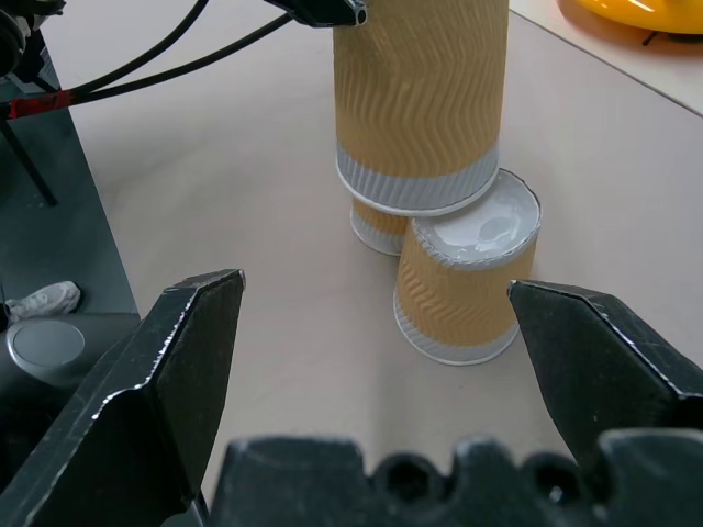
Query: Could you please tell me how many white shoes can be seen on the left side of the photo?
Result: One white shoe.
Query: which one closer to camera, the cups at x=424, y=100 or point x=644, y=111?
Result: The cups at x=424, y=100 is closer to the camera.
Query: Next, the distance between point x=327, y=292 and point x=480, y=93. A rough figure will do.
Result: That's roughly 6 in.
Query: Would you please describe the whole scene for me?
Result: Brown and white ribbed paper cups stand upside down on a pale tabletop, between the dark jaws of a gripper. Black cables with a piece of red tape run across the upper left, and part of a shiny yellow object shows in the upper right. Beyond the table's edge on the left, there is a dark floor and a white shoe.
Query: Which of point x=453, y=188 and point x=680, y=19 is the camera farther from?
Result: I'd go with point x=680, y=19.
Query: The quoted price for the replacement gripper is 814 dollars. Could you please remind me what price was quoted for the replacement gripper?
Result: 814 dollars.
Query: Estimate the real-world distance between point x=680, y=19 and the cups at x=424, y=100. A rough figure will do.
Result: It comes to 12 in.
